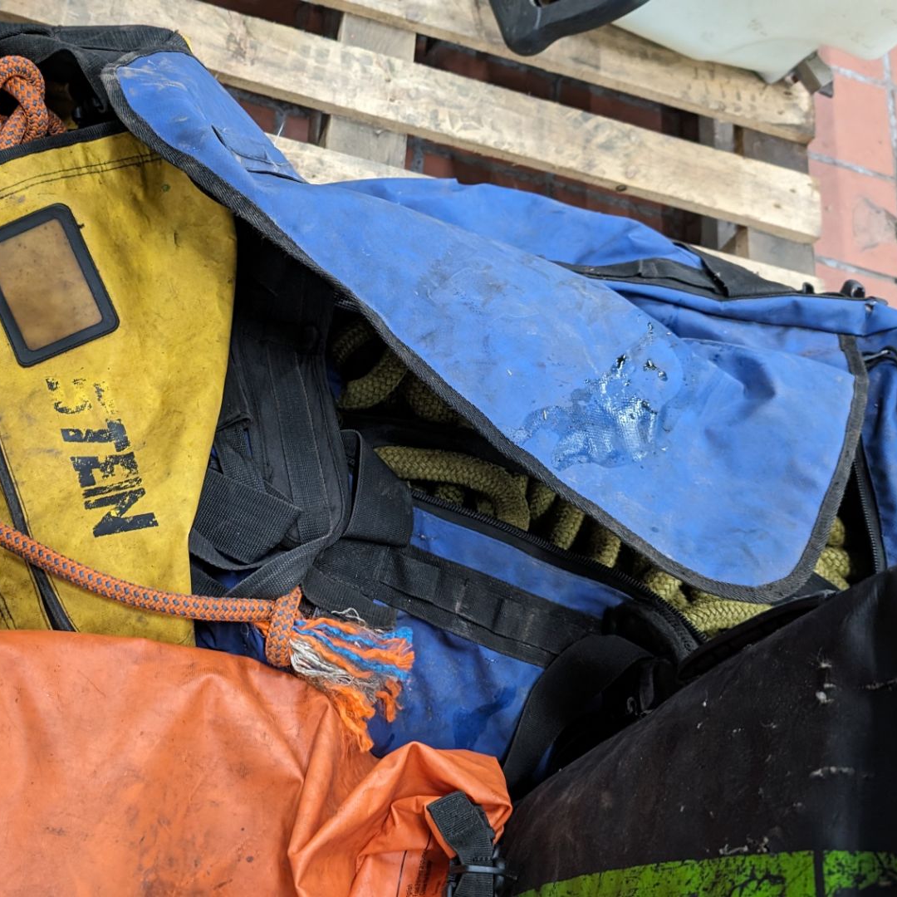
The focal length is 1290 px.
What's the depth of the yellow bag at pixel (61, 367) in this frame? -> 886 millimeters
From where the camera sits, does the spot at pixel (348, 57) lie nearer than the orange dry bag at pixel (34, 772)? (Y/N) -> N
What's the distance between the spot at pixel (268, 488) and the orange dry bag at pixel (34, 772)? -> 267 millimeters
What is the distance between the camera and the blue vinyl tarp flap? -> 847 millimeters
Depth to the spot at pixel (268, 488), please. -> 927 millimeters
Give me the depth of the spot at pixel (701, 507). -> 844 millimeters
